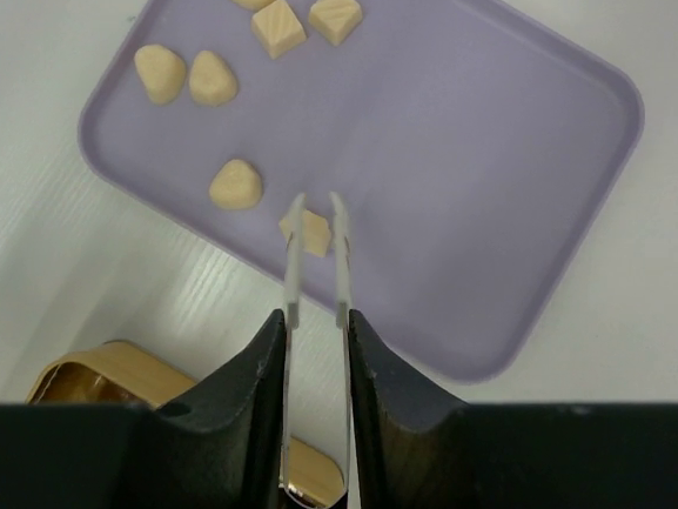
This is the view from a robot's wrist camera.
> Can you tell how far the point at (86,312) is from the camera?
About 285 mm.
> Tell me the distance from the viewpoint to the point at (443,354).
About 290 mm.
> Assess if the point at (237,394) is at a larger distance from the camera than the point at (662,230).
No.
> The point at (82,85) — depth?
About 290 mm.
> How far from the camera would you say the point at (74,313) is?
About 285 mm.
